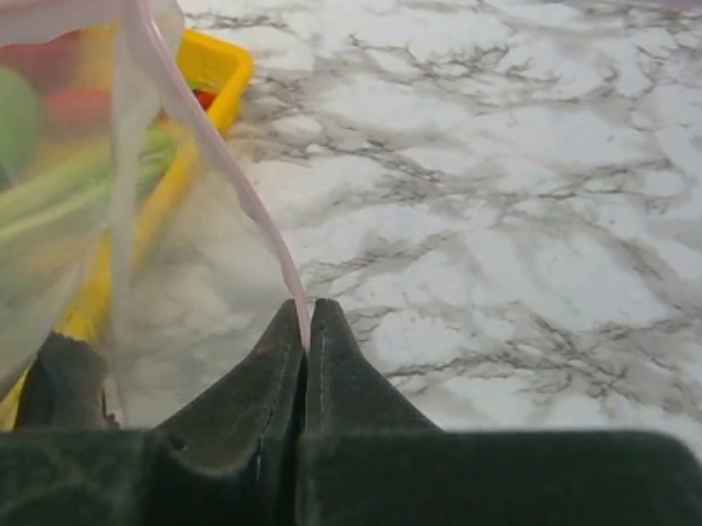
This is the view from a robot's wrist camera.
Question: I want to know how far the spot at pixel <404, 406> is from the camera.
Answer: 91 millimeters

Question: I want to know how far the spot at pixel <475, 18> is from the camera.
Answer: 648 millimeters

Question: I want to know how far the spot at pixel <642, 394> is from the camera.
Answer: 499 millimeters

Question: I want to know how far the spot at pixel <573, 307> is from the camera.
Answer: 526 millimeters

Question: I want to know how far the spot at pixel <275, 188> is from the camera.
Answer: 557 millimeters

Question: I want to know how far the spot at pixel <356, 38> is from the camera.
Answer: 629 millimeters

